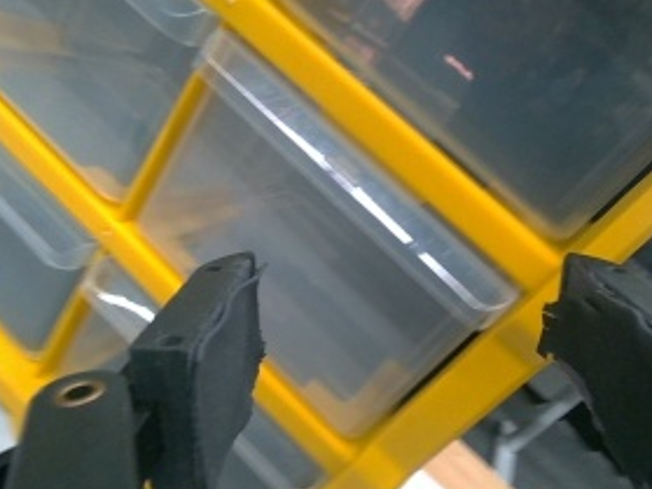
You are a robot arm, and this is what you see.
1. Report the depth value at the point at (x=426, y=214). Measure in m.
about 0.140 m
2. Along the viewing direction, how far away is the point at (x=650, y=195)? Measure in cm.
about 11.4 cm
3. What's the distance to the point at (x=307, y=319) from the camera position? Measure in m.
about 0.169 m
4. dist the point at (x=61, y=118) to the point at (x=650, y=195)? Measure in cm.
about 19.5 cm
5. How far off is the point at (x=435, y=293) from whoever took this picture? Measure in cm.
about 14.1 cm
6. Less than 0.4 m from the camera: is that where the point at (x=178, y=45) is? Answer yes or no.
yes
